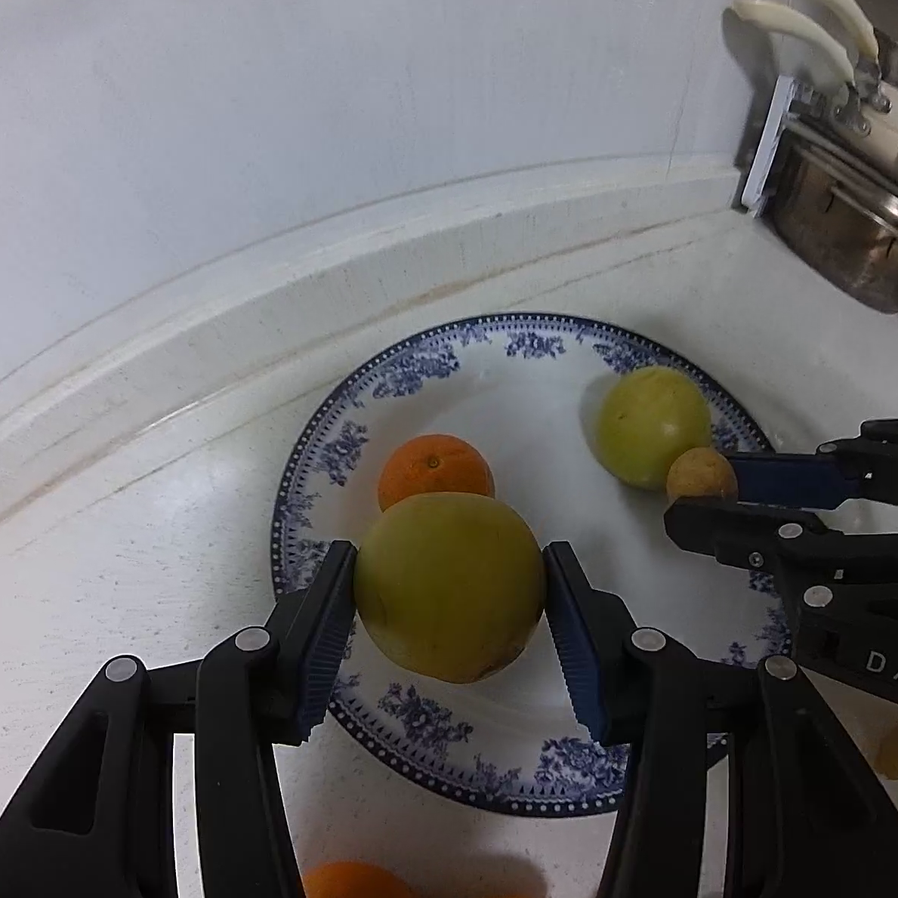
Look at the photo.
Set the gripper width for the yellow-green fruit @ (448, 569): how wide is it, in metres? 0.043 metres
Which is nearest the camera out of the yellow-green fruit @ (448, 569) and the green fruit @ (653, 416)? the yellow-green fruit
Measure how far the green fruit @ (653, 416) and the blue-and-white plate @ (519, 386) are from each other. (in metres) 0.069 metres
